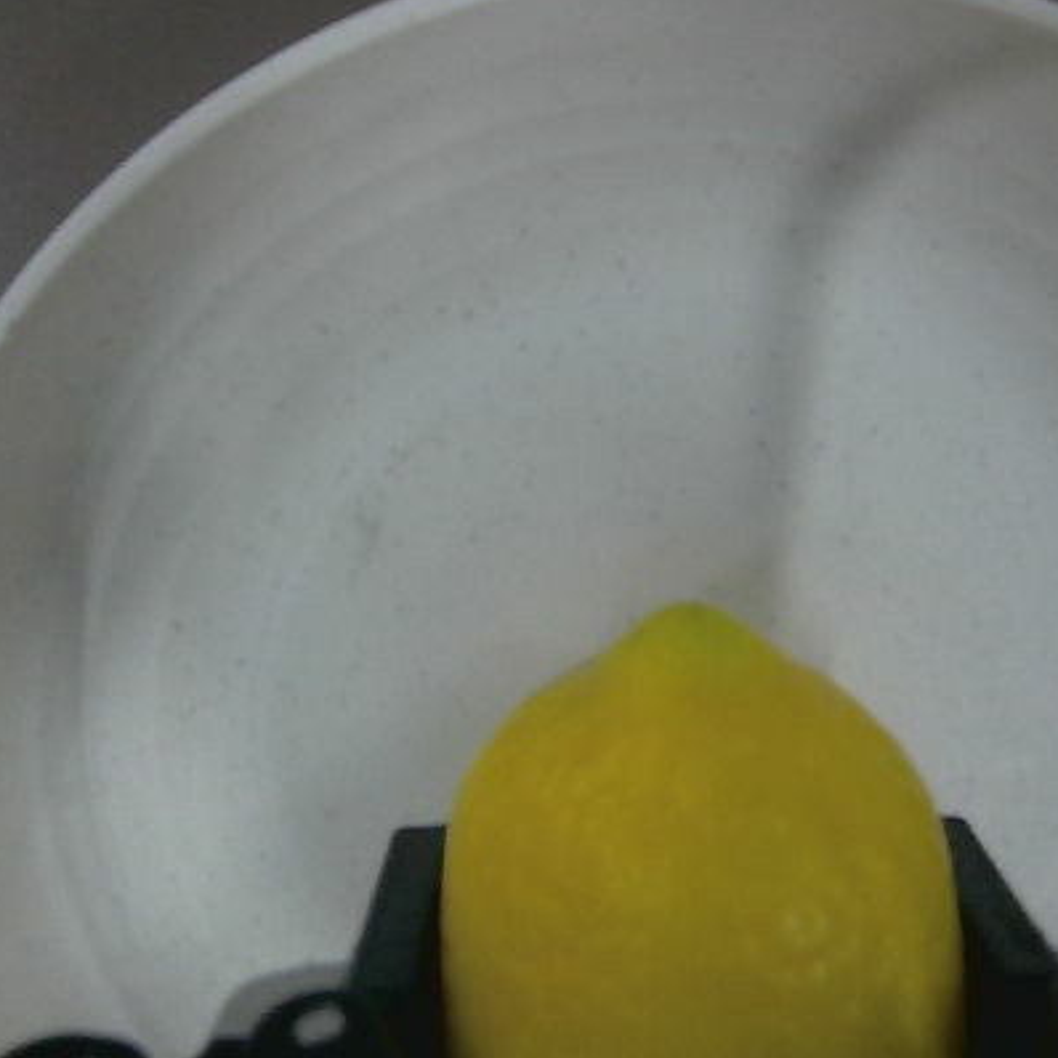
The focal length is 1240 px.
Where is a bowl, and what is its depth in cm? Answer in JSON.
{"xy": [830, 293], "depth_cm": 15.6}
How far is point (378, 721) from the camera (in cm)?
16.8
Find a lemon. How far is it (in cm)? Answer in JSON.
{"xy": [700, 867], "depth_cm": 11.9}
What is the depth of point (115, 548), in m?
0.158
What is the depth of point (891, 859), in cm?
12.3
